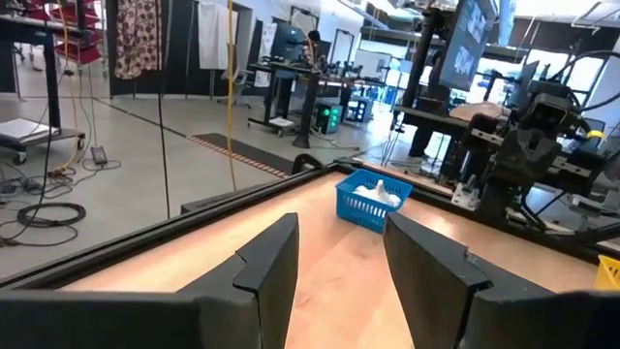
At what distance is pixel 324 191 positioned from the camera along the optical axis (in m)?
0.66

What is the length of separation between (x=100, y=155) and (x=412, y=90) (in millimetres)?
2641

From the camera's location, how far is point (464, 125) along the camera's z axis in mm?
1182

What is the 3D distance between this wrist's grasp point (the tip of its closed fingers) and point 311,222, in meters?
0.41

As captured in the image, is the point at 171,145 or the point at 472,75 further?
the point at 171,145

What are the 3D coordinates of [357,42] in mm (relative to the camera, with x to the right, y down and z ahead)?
(753, -2247, 5192)

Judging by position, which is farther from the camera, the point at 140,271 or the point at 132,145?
the point at 132,145

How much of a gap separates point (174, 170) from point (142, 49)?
279.1 centimetres

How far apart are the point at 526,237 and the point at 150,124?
4189 millimetres

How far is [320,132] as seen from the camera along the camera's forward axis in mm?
5035

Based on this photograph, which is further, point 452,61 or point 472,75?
point 472,75

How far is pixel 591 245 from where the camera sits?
0.59 metres

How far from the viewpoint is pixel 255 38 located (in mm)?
5408

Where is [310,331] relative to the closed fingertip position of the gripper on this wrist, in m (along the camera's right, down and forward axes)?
(-0.012, 0.132, 0.198)

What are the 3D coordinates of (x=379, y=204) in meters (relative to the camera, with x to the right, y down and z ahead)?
(0.109, 0.043, 0.513)

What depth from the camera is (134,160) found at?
2799 millimetres

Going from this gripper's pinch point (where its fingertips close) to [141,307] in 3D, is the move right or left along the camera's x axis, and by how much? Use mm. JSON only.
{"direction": "left", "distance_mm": 29}

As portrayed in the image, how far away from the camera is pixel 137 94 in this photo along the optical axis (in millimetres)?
4863

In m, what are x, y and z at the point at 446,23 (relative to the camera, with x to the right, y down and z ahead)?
(0.540, -0.622, 1.259)

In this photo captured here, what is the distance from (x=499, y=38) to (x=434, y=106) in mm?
4462

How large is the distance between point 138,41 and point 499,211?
5.11 m

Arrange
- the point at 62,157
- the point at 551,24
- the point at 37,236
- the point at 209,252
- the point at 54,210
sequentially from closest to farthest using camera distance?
the point at 209,252
the point at 37,236
the point at 54,210
the point at 62,157
the point at 551,24

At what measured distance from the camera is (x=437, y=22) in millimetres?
1250

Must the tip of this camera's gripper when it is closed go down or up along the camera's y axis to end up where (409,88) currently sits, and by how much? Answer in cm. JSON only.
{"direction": "up", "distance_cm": 39.3}

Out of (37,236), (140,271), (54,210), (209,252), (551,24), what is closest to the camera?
(140,271)

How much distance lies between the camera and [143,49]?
4495 millimetres

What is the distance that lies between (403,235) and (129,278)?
0.33 metres
